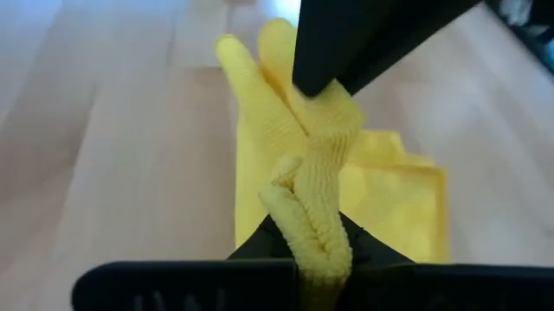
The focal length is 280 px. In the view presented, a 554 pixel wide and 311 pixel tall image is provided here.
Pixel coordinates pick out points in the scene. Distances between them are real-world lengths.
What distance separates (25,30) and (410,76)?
1.095 ft

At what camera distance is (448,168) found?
209 mm

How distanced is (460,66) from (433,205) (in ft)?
0.600

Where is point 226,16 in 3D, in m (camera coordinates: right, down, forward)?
(-0.052, -0.139, 0.274)

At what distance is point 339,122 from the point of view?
103mm

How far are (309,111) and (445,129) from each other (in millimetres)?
174

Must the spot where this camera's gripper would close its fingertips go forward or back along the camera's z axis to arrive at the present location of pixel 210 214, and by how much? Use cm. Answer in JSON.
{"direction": "forward", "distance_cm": 5.5}

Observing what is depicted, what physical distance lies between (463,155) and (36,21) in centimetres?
36.7

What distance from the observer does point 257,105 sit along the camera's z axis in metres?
0.127

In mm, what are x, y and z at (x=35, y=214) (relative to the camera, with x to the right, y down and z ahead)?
(-133, 31, 151)

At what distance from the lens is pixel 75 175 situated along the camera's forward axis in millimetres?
166

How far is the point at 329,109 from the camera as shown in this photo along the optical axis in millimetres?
105

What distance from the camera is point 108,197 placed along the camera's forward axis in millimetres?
162

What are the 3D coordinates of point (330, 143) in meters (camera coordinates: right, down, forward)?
(0.018, -0.005, 0.101)

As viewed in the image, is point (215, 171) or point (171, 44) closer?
point (215, 171)

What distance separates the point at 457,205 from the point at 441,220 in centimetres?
2.6

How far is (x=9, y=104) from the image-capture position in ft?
0.612

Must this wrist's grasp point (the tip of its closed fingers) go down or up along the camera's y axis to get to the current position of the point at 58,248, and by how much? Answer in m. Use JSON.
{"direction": "down", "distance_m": 0.028}

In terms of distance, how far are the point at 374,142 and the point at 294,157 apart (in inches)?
4.47

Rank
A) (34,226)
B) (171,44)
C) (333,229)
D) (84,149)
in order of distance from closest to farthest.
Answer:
(333,229), (34,226), (84,149), (171,44)

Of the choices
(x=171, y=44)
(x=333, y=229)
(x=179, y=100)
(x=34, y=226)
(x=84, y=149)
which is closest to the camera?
(x=333, y=229)

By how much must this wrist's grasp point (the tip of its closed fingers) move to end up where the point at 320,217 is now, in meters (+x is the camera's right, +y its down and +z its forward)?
(0.002, -0.002, -0.030)

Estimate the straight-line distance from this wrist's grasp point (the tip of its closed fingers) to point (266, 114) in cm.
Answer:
4.4

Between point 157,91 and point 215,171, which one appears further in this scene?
point 157,91

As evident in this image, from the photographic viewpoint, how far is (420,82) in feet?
0.853

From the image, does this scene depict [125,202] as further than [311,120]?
Yes

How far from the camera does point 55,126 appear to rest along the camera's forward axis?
18.2 centimetres
